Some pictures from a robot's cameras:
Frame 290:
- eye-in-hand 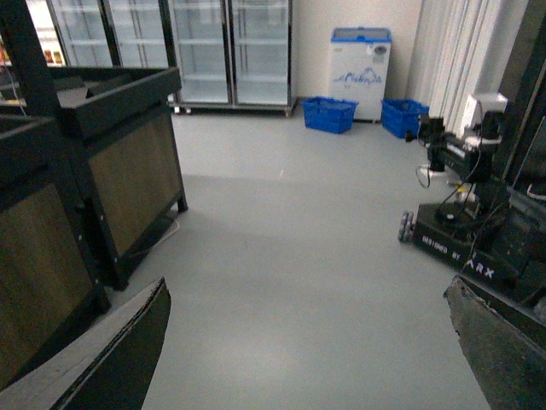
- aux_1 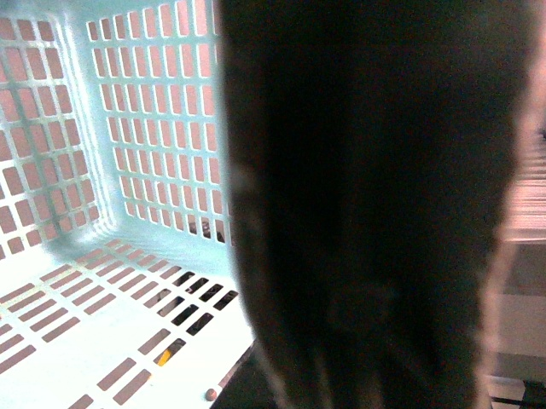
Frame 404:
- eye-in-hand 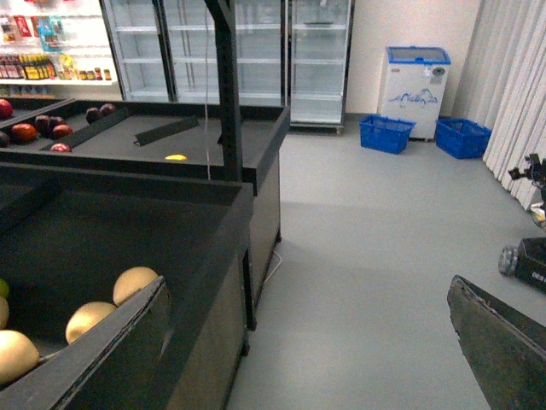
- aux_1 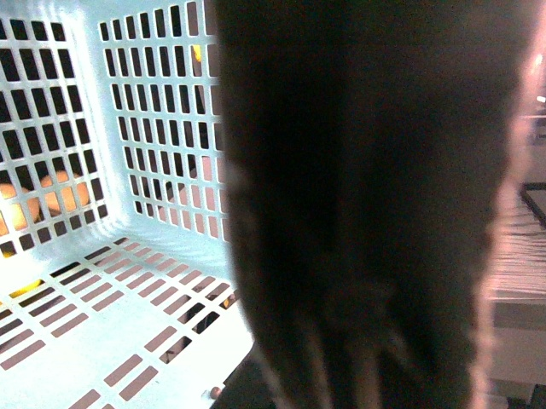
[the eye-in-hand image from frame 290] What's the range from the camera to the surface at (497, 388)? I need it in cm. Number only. 8.1
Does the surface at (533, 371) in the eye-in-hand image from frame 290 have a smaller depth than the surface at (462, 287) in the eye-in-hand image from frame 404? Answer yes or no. Yes
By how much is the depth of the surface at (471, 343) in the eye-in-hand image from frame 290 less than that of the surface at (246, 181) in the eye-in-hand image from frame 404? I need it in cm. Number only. 92.1
